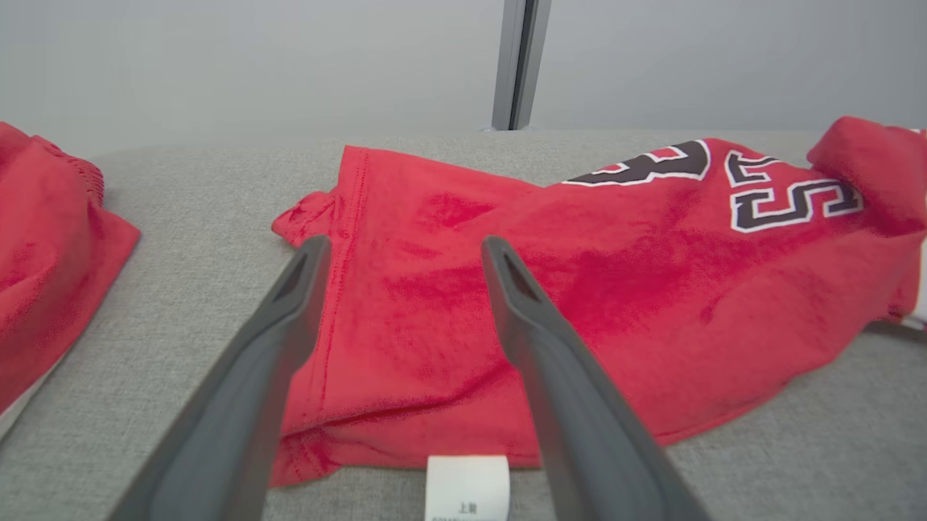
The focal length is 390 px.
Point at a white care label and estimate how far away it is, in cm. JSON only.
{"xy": [467, 479], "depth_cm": 12.4}
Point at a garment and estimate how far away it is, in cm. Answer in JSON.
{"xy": [718, 258], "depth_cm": 18.5}
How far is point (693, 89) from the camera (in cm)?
62.0
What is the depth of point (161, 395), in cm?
16.2
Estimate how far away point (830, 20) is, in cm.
54.5
